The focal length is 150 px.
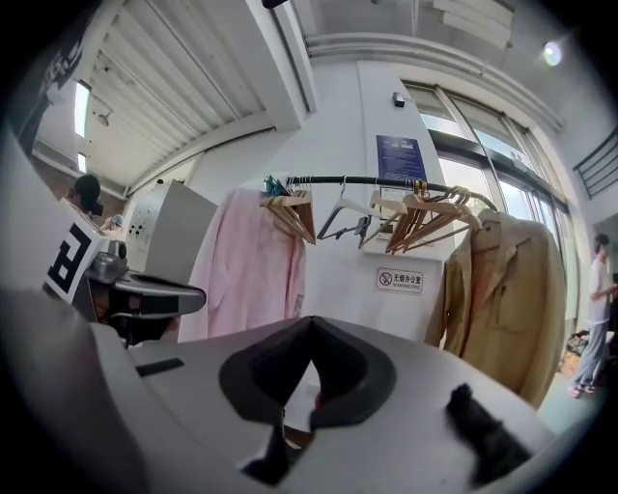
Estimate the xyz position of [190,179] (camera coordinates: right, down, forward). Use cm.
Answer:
(-143.7, -79.3, 139.0)

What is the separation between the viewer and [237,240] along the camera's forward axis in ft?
1.059

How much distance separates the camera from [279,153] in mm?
1066

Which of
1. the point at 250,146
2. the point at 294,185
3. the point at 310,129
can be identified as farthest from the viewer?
the point at 250,146

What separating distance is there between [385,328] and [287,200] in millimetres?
744

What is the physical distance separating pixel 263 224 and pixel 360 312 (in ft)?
2.032

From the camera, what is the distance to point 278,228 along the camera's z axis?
1.667 ft

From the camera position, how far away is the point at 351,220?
2.596 ft

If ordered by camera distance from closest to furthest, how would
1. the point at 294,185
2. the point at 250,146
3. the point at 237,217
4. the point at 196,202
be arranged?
the point at 237,217
the point at 294,185
the point at 196,202
the point at 250,146

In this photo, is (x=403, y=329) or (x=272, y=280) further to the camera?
(x=403, y=329)

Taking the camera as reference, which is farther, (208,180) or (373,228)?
(208,180)

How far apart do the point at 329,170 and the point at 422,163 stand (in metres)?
0.616

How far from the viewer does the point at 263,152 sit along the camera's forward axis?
1123 mm

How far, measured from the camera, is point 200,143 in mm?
1384

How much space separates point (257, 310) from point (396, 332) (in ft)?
2.235

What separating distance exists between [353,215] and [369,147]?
0.536m

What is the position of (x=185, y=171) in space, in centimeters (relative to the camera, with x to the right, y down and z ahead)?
(-171.3, -102.9, 153.2)

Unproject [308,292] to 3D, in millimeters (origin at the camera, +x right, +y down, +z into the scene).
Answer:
(-8, 253, 760)

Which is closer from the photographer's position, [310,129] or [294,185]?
[294,185]

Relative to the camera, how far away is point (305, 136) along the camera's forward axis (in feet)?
3.436

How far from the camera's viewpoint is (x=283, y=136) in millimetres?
1115

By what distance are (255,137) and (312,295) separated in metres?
1.536

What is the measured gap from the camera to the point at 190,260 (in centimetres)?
75.8
